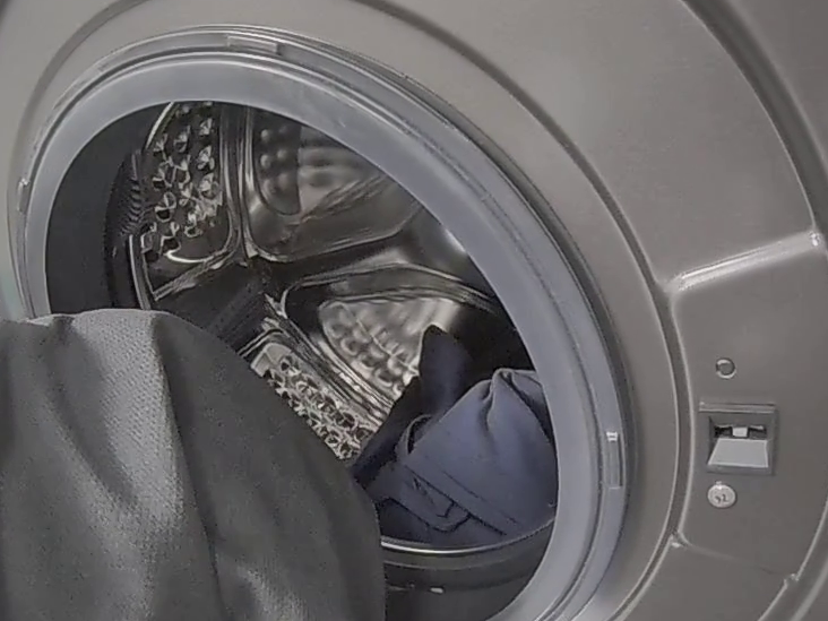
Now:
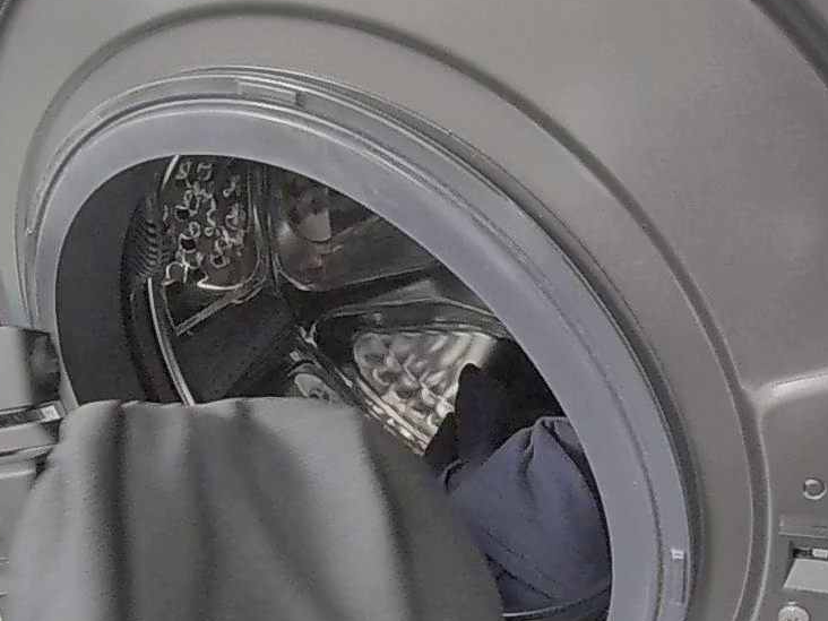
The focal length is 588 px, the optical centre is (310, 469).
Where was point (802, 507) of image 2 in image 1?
[717, 386]
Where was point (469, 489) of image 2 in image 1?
[431, 439]
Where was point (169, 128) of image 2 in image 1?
[162, 79]
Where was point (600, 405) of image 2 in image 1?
[537, 307]
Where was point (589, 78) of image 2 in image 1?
[516, 27]
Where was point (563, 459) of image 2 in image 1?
[519, 405]
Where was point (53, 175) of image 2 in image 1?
[51, 127]
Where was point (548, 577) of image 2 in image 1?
[506, 515]
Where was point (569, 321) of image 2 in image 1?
[507, 230]
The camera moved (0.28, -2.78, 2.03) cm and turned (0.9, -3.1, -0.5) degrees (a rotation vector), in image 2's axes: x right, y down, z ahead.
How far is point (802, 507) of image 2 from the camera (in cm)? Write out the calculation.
Same point in image 1: (717, 386)
Lens distortion: too large to triangulate
Estimated depth ~ 11.3 cm
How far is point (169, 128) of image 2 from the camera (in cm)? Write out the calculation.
Same point in image 1: (162, 79)
Lens distortion: too large to triangulate
Estimated depth ~ 15.4 cm
